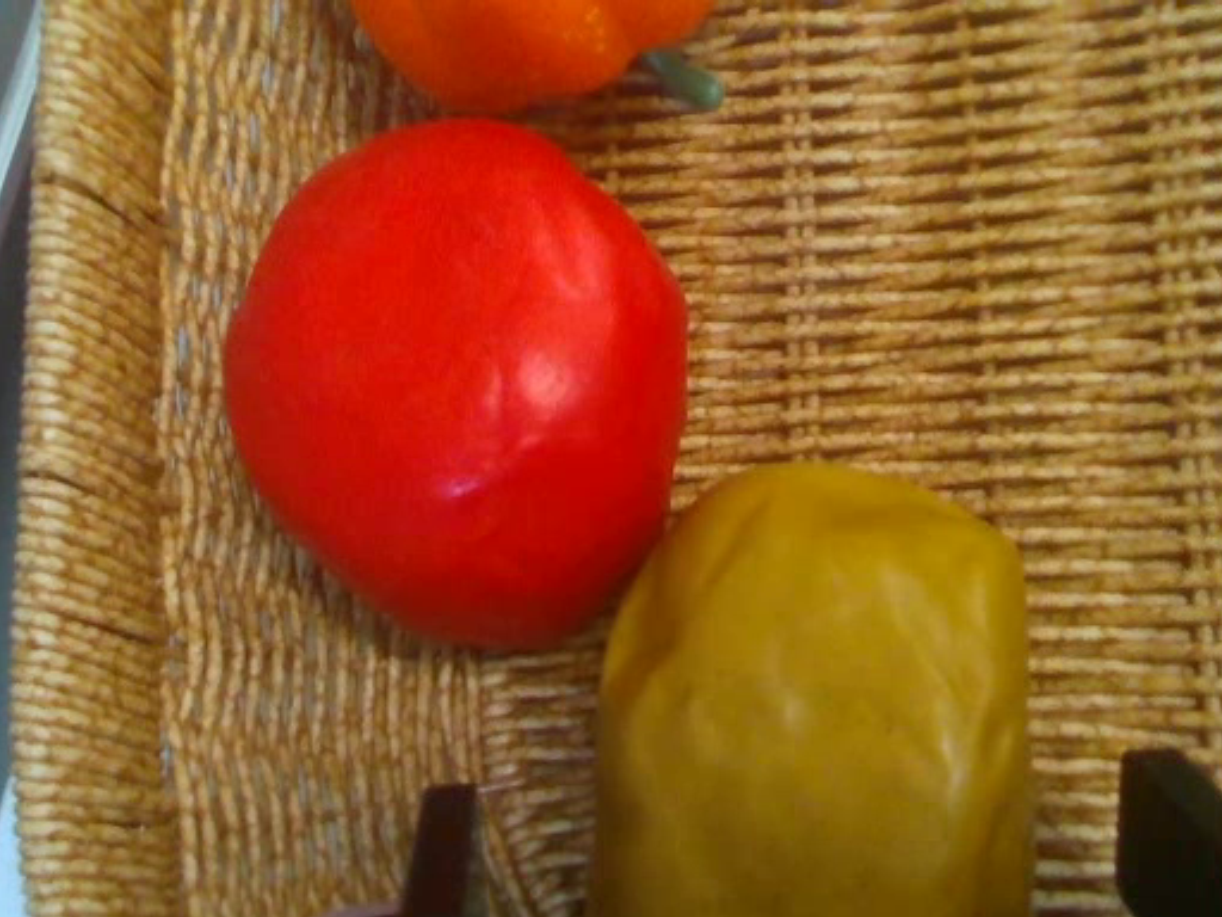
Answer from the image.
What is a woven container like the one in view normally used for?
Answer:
It is normally used for holding or carrying things such as fruit and vegetables.
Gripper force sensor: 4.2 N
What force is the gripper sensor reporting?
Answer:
4.2 N
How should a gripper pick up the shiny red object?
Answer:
Grip it gently around its sides so that it isn't squashed or dented.
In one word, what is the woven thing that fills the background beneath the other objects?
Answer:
Basket
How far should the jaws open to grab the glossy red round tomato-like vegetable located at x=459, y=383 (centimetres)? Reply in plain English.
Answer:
The physical width of the glossy red round tomato-like vegetable located at x=459, y=383 comes out to 7.4 centimetres.
